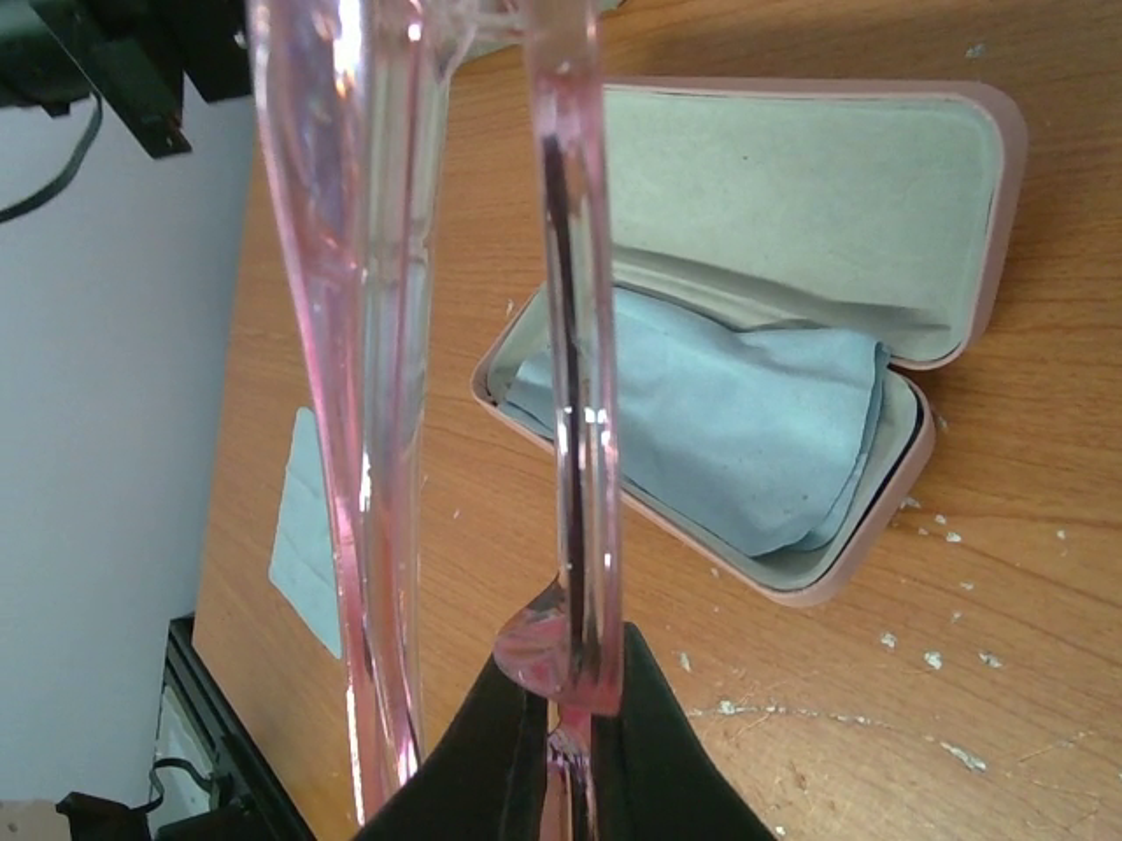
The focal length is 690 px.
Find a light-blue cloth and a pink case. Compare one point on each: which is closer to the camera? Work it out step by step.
Light-blue cloth: pixel (745, 428), depth ≈ 20.8 cm
Pink case: pixel (1003, 135), depth ≈ 14.3 cm
Comparison: 14.3 < 20.8
Closer: pink case
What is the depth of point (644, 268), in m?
0.250
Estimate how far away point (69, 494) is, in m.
0.648
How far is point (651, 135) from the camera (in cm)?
22.9
